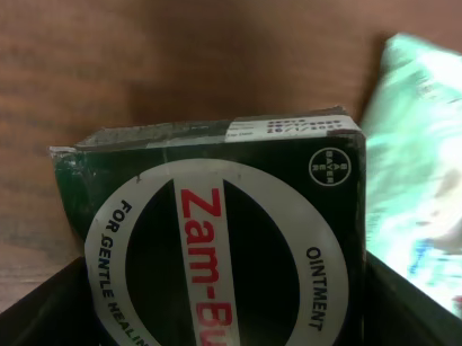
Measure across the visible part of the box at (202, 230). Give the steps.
Physical size ~ 6.0 cm
Endpoints: (79, 235), (363, 225)
Size in the image = sqrt((363 - 79)**2 + (235 - 225)**2) = 284 px
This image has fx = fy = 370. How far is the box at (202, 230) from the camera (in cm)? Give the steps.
Depth = focal length * physical size / size in the image = 370 * 6.0 / 284 = 7.8 cm
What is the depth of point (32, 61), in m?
0.138
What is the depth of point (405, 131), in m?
0.144
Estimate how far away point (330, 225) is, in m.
0.073
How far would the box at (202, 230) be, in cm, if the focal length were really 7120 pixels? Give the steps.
Depth = focal length * physical size / size in the image = 7120 * 6.0 / 284 = 150.4 cm
